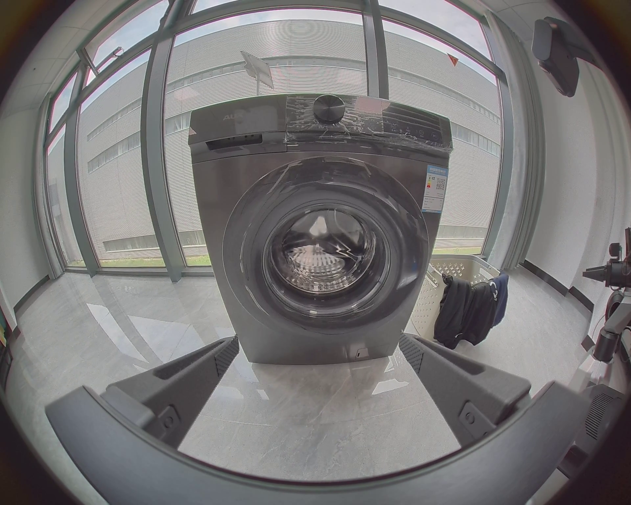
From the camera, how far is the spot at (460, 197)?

116 centimetres

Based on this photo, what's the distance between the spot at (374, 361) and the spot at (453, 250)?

140 centimetres

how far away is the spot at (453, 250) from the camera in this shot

137 centimetres

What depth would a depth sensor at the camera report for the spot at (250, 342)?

53 centimetres

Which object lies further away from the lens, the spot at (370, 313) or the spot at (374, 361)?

the spot at (374, 361)

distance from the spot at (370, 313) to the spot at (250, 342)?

41 centimetres

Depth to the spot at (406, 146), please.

29 centimetres

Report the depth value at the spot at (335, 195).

34 centimetres

